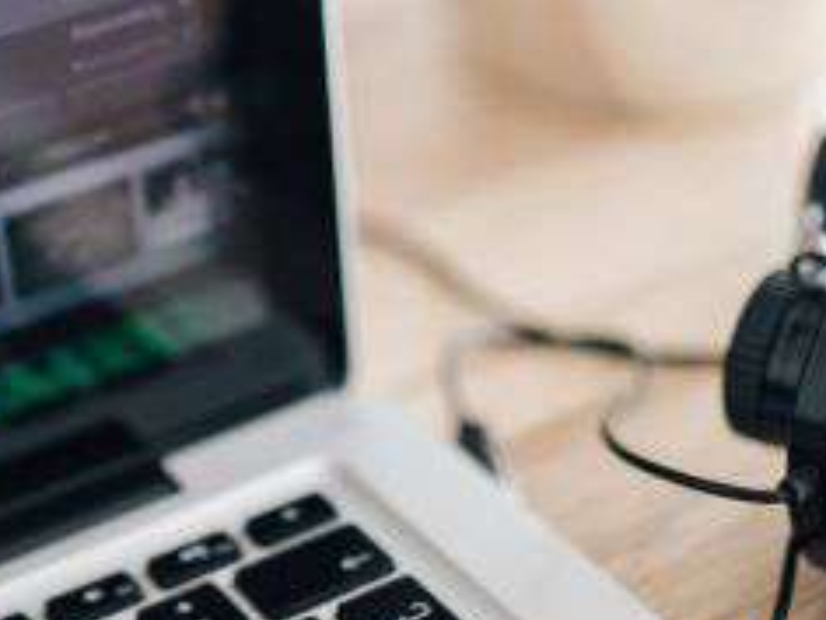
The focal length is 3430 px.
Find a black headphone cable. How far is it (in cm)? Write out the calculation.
Pixel: (610, 418)
Edge pixels: (362, 218), (796, 572)
Size in pixels = √((796 - 362)² + (572 - 218)²) = 560 px
Real size ≈ 12.2 cm
Depth = focal length · real size / size in pixels = 3430 · 12.2 / 560 = 74.7 cm
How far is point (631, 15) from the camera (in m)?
0.803
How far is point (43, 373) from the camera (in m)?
0.663
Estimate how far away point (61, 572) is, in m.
0.645
